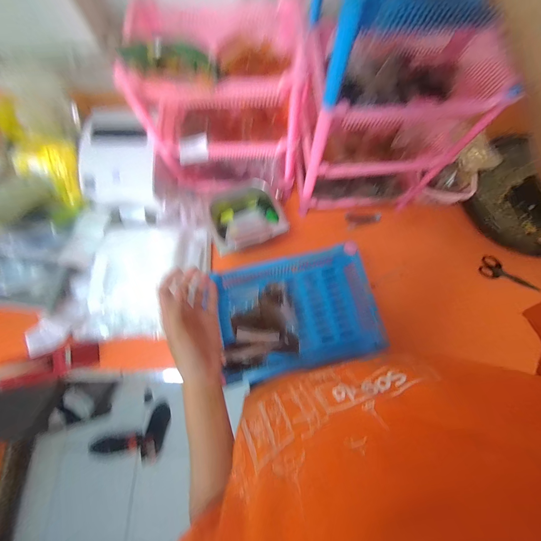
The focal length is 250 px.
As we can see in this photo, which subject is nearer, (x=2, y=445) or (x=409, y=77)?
(x=409, y=77)

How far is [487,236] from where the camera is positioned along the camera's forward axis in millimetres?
704

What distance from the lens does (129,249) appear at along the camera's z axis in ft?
2.049

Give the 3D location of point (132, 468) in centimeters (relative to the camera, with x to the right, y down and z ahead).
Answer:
(-72.8, 104.6, 129.5)

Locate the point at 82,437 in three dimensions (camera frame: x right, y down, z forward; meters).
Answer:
(-0.989, 0.875, 1.290)

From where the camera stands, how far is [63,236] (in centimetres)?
58.4

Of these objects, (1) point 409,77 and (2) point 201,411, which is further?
(1) point 409,77

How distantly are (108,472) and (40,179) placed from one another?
57.80 inches

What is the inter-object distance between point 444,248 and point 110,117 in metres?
0.931

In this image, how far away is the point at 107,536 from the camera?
47.93 inches

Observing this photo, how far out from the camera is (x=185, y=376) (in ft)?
0.947

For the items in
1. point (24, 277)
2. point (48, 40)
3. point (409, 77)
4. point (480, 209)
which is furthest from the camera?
point (480, 209)

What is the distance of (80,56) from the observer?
1.801 feet

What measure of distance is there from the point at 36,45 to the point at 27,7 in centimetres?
6.8

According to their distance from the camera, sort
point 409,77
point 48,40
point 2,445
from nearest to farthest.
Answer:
point 409,77
point 48,40
point 2,445

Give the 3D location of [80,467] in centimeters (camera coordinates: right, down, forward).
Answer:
(-96.7, 100.7, 125.2)

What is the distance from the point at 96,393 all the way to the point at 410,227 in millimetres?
1700

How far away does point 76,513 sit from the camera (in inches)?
48.28

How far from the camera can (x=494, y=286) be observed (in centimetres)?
67.1

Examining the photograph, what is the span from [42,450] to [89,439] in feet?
0.710

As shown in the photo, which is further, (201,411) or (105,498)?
(105,498)

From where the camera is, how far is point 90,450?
128.3cm

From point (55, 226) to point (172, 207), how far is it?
28.6 centimetres
